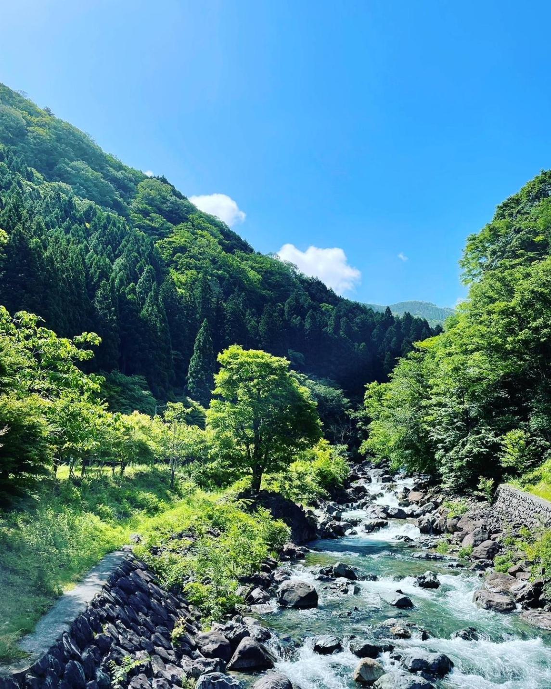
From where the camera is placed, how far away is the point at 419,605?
14.9 meters

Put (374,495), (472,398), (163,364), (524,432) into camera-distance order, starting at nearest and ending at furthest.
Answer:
1. (524,432)
2. (472,398)
3. (374,495)
4. (163,364)

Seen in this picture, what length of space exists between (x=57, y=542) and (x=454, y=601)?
13231 millimetres

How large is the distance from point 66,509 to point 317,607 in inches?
385

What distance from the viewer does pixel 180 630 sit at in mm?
10617

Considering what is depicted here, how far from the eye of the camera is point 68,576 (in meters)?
10.1

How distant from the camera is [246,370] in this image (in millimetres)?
27531

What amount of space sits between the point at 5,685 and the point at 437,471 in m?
36.2

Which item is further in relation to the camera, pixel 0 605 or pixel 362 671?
pixel 362 671

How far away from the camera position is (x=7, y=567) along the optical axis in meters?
9.00

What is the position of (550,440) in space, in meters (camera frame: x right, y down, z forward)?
(14.99, 5.24, 23.42)

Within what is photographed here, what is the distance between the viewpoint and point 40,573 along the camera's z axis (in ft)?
30.9

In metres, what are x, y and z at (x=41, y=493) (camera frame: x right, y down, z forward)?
(-8.25, 5.25, 15.13)

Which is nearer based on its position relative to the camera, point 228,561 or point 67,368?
point 67,368

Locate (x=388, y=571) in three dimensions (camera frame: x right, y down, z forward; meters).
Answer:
(4.97, 9.96, 18.89)

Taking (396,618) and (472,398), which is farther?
(472,398)

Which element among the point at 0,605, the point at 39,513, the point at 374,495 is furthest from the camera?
the point at 374,495

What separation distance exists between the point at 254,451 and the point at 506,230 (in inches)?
1558

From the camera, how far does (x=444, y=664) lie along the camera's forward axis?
34.7 ft

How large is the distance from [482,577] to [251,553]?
9471 millimetres

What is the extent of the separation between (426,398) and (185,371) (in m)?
50.5

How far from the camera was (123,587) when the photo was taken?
10.9 metres

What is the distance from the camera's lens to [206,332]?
7862 cm
